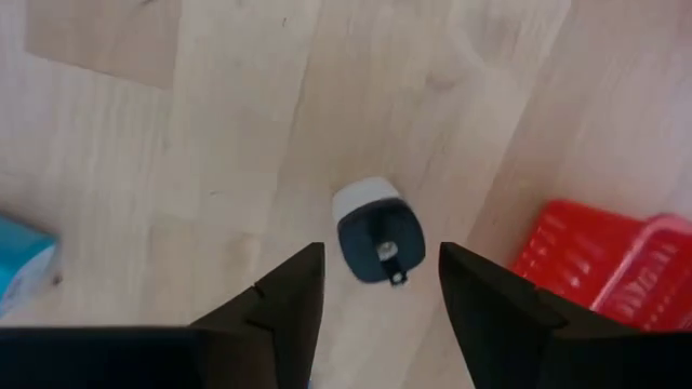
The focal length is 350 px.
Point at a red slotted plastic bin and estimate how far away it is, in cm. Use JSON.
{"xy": [606, 269], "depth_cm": 11.5}
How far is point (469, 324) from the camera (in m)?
0.085
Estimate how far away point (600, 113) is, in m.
0.152
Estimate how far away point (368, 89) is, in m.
0.135
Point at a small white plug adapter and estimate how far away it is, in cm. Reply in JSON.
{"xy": [373, 233], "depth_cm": 11.5}
